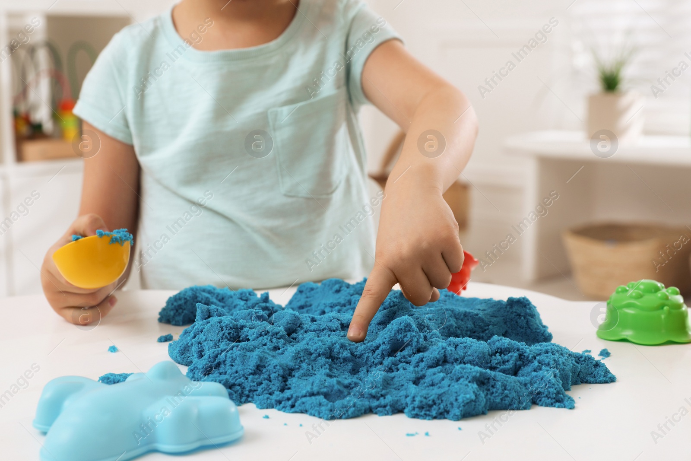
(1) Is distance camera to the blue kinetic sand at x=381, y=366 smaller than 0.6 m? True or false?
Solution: false
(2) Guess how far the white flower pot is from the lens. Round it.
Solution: It's roughly 2.1 m from the lens.
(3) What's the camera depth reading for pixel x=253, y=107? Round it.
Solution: Approximately 1.1 m.
